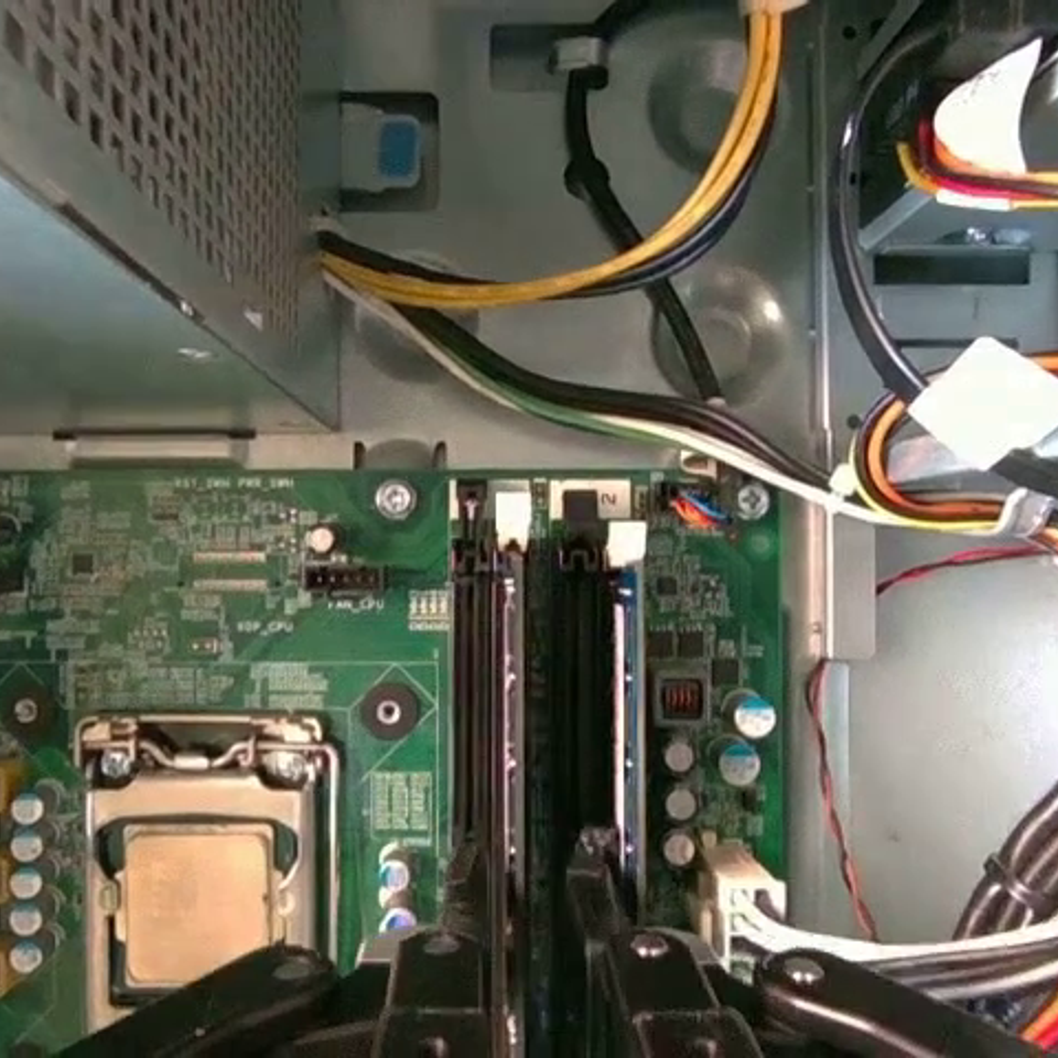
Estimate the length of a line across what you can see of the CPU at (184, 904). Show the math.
Physical size: about 3.1 cm
Edge pixels: (117, 906), (271, 902)
Size in pixels = sqrt((271 - 117)^2 + (906 - 902)^2) = 154 px
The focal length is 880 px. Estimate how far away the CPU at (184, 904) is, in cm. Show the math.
Distance = focal length * physical size / size in pixels = 880 * 3.1 / 154 = 17.7 cm
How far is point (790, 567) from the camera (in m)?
0.187
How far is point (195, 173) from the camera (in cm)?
9.5
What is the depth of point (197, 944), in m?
0.174
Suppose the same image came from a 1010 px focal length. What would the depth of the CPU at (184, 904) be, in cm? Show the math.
Distance = focal length * physical size / size in pixels = 1010 * 3.1 / 154 = 20.3 cm
